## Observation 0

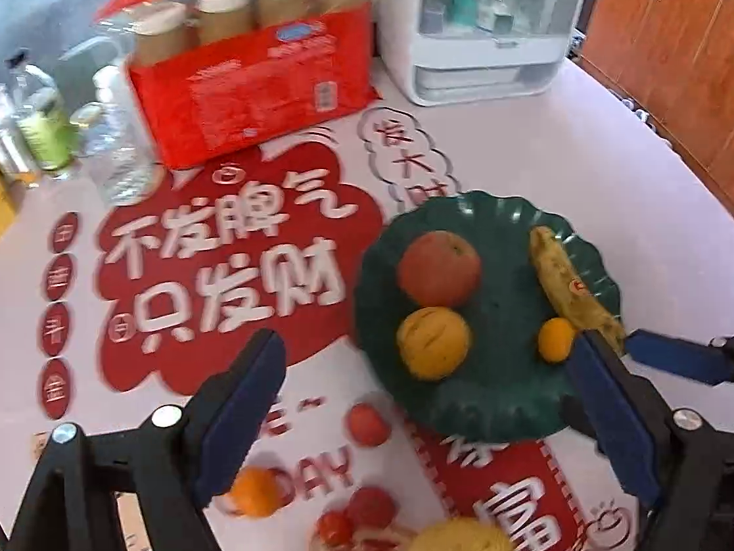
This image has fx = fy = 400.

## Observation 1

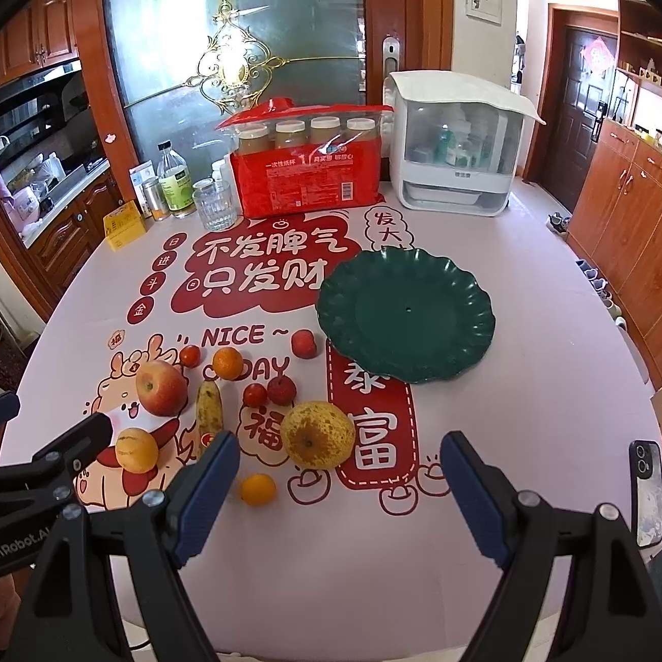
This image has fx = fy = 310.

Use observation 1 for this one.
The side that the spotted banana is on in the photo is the left.
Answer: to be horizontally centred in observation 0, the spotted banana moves left.
